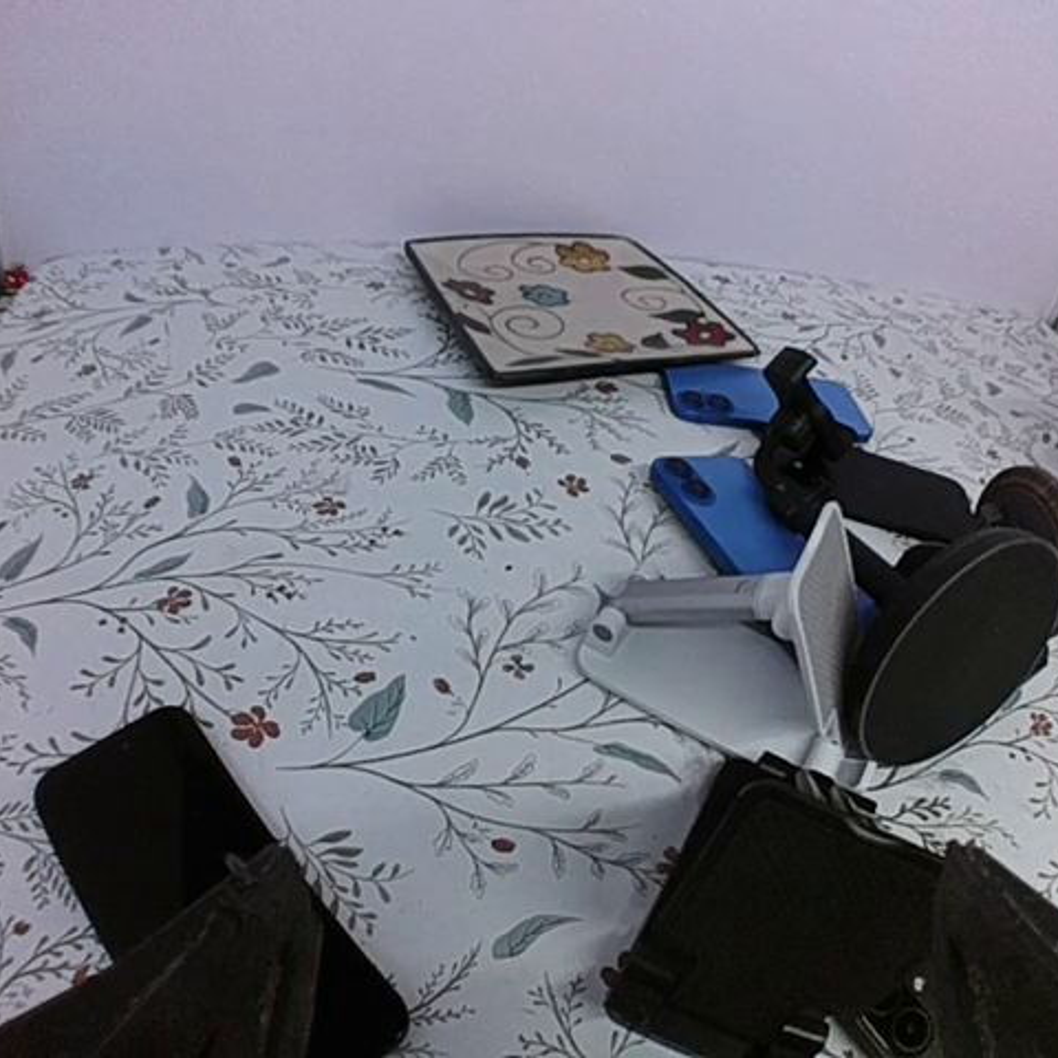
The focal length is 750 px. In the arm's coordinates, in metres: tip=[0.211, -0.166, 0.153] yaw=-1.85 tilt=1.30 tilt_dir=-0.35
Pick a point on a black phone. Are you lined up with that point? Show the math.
Black phone: pixel (146, 816)
Spot straight below the gripper: (512, 1047)
Error right in the image ~ -0.132 m
Error up in the image ~ 0.053 m
Image right, in the arm's axes = (cos(yaw), sin(yaw)) = (cos(-1.85), sin(-1.85)) = (-0.276, -0.961)
Image up, in the arm's axes = (-sin(yaw), cos(yaw)) = (0.961, -0.276)
Move = error right * image right + error up * image up = -0.132 * (-0.276, -0.961) + 0.053 * (0.961, -0.276) = (0.087, 0.112) m
New position = tip + move = (0.211, -0.166) + (0.087, 0.112) = (0.298, -0.054) m
Length of the move = sqrt(0.087**2 + 0.112**2) = 0.142 m
Lined up (within 0.02 m)? 0.142 >= 0.02, so no
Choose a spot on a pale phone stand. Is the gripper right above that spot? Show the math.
Pale phone stand: pixel (668, 644)
Spot straight below the gripper: (512, 1047)
Error right in the image ~ 0.054 m
Error up in the image ~ 0.170 m
Image right, in the arm's axes = (cos(yaw), sin(yaw)) = (cos(-1.85), sin(-1.85)) = (-0.276, -0.961)
Image up, in the arm's axes = (-sin(yaw), cos(yaw)) = (0.961, -0.276)
Move = error right * image right + error up * image up = 0.054 * (-0.276, -0.961) + 0.170 * (0.961, -0.276) = (0.148, -0.099) m
New position = tip + move = (0.211, -0.166) + (0.148, -0.099) = (0.359, -0.265) m
Length of the move = sqrt(0.148**2 + (-0.099)**2) = 0.178 m
Lined up (within 0.02 m)? 0.178 >= 0.02, so no
